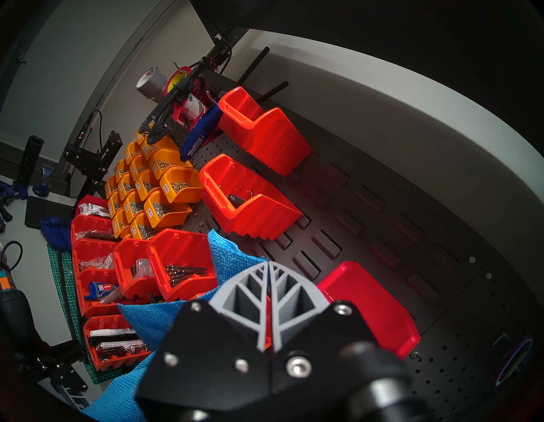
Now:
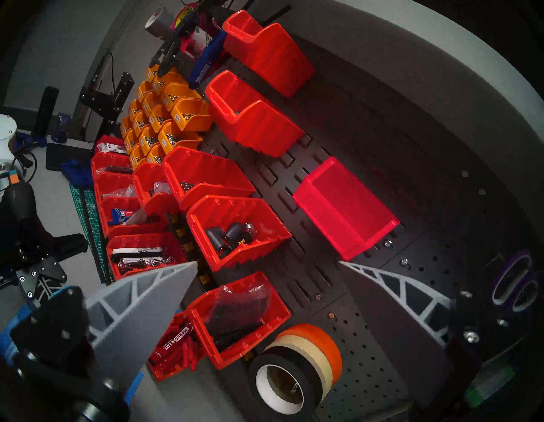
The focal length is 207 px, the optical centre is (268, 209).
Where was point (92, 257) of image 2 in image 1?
[69, 331]
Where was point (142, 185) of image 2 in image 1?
[124, 263]
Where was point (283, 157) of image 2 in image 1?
[279, 238]
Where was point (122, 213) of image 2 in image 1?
[101, 287]
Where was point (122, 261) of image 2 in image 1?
[101, 346]
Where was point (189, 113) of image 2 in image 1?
[178, 182]
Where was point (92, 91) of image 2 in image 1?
[78, 148]
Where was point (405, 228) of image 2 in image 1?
[415, 320]
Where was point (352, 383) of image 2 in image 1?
out of view
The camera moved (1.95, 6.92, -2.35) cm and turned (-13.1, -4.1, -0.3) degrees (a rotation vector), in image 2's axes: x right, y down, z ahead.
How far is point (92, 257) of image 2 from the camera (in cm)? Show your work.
Match in image 1: (69, 331)
Lens distortion: too large to triangulate
Estimated depth ≈ 49.9 cm
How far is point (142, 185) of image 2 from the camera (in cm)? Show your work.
Match in image 1: (124, 263)
Lens distortion: too large to triangulate
Estimated depth ≈ 45.8 cm
